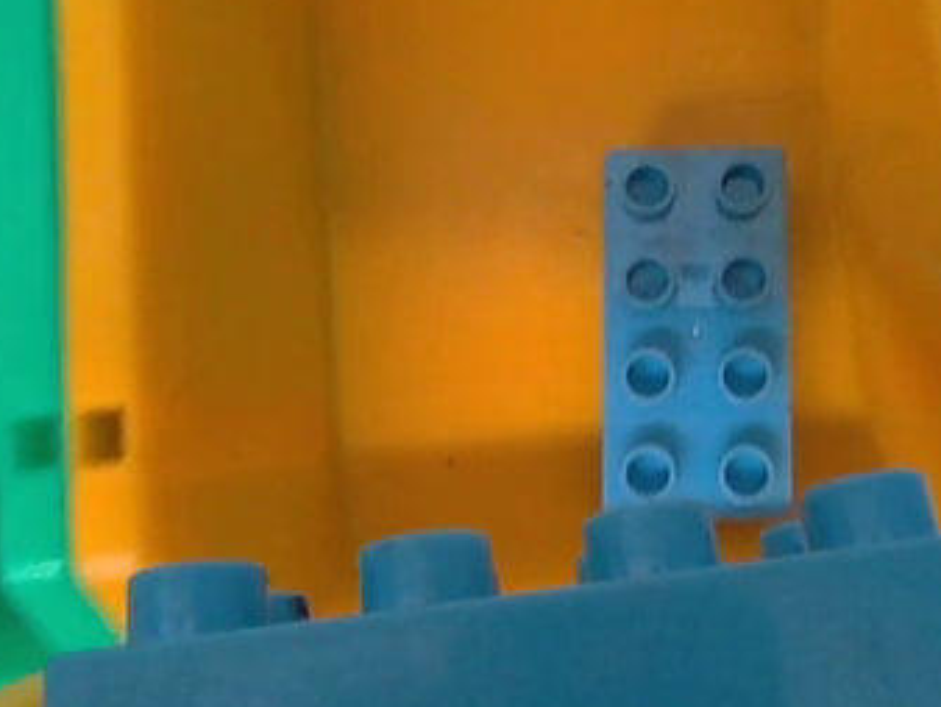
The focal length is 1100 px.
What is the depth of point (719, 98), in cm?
21.0
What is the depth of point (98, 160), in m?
0.142
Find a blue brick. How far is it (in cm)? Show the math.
Position in the image: (700, 366)
Opposite edges: (605, 332), (789, 332)
Span in pixels = 789 − 605 = 184 px
True span ≈ 3.1 cm
Depth = focal length × true span ÷ span in pixels = 1100 × 3.1 ÷ 184 = 18.5 cm
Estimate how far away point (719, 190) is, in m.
0.186
